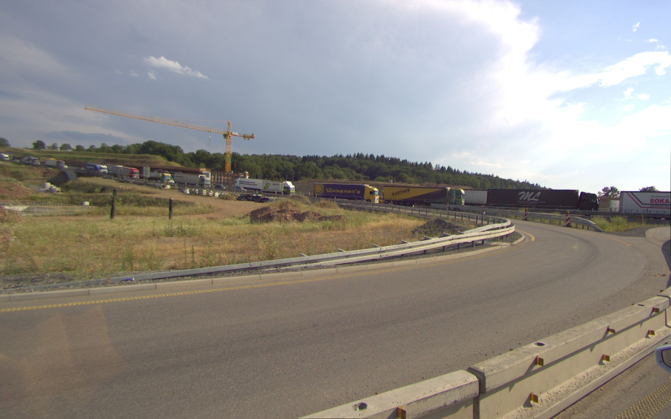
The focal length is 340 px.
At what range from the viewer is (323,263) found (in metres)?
8.88

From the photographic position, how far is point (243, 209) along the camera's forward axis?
47.2 metres

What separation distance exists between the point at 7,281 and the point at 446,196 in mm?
66761

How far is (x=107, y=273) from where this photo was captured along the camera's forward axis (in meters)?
6.90

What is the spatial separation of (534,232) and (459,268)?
664 inches

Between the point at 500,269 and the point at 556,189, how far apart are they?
58.2 m

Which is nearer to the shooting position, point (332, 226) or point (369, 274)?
point (369, 274)

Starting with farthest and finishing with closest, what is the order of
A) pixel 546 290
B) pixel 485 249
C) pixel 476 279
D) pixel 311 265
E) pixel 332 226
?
pixel 332 226 > pixel 485 249 > pixel 311 265 > pixel 476 279 > pixel 546 290

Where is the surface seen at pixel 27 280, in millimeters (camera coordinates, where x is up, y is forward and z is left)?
(-1185, 6211, 5608)

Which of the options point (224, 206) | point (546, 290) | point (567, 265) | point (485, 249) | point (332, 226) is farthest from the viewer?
point (224, 206)

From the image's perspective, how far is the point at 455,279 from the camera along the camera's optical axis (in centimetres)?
764

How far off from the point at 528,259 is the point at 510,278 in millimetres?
3572

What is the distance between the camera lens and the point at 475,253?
12226 mm

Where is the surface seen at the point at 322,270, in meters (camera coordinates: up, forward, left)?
(-1.36, 8.36, 0.37)

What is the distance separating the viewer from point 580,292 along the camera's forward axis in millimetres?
6600

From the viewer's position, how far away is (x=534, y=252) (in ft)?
41.9

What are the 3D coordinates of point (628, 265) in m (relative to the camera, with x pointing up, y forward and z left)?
(-1.51, 10.06, -8.50)

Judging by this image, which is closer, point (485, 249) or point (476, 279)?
point (476, 279)

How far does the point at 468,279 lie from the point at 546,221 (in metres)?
32.5

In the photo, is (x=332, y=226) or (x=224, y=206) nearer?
(x=332, y=226)

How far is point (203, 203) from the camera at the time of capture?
49.2m

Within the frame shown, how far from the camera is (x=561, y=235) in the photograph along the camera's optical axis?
2102cm

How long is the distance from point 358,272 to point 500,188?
61058 millimetres
